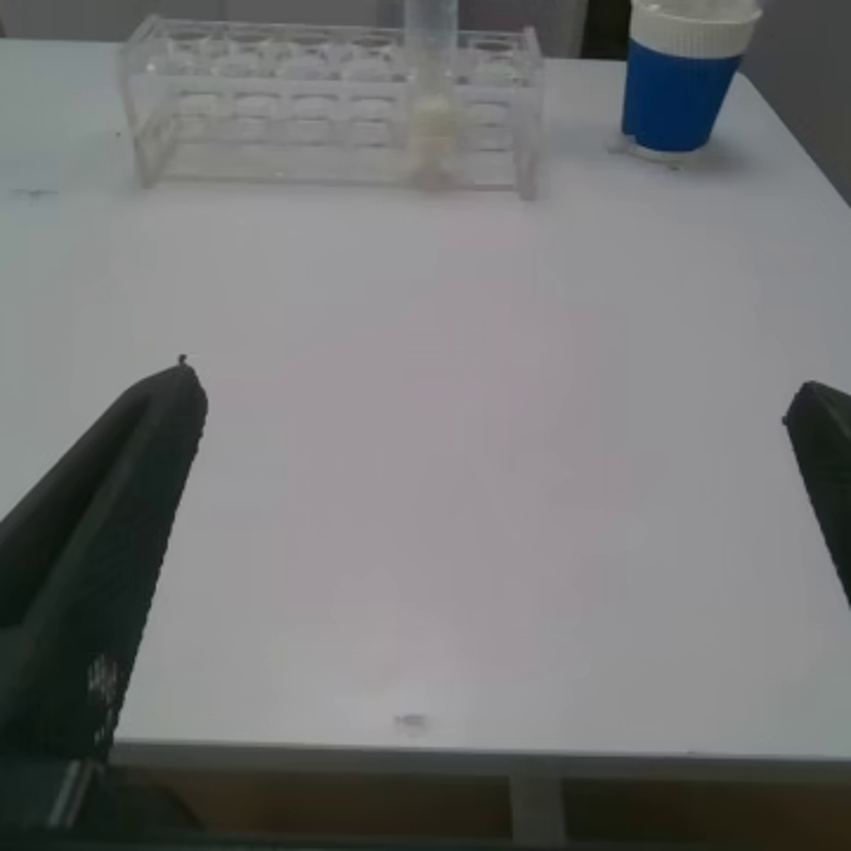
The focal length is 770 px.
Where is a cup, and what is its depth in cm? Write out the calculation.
Position in the image: (691, 34)
Edges: (626, 73), (732, 82)
Size in pixels = √((732 − 626)² + (82 − 73)²) = 106 px
Actual size ≈ 6.5 cm
Distance = focal length × actual size ÷ size in pixels = 770 × 6.5 ÷ 106 = 47.2 cm
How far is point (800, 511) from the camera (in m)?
0.295
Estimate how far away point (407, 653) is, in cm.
24.7
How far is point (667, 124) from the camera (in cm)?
48.9
